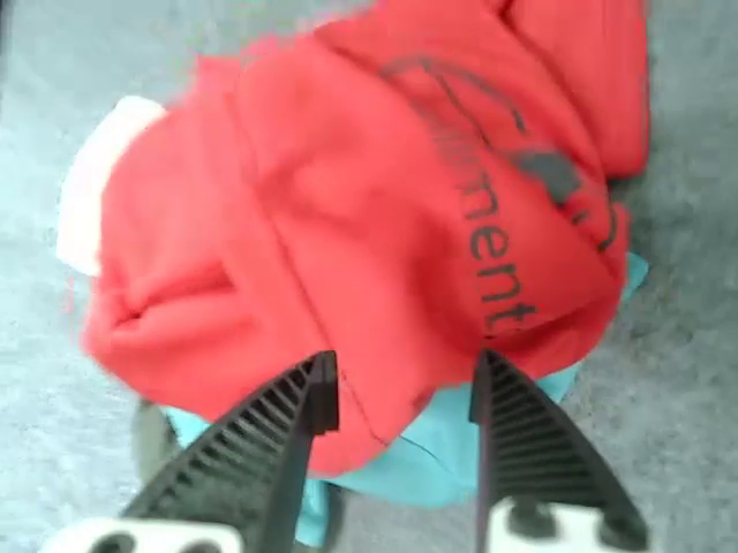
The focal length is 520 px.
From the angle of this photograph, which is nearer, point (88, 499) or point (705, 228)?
point (705, 228)

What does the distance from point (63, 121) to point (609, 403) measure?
0.30m

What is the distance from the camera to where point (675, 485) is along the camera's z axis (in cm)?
19.9

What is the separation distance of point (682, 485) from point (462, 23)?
0.19 metres

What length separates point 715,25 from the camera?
0.631 feet

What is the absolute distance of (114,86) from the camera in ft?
0.92

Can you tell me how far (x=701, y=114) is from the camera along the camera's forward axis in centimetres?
19.4

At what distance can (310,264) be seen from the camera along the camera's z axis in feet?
0.54

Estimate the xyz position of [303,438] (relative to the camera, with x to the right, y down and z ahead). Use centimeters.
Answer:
(-1.2, 3.5, 11.0)

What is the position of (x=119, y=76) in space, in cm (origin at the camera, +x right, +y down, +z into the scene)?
(-12.6, -10.3, 27.8)

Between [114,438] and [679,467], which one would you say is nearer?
[679,467]

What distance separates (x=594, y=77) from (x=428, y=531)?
7.72 inches

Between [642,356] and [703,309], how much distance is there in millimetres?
28

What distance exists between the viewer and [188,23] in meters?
0.25

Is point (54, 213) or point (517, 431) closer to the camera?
point (517, 431)

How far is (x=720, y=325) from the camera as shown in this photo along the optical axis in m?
0.19

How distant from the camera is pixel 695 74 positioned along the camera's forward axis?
194 millimetres
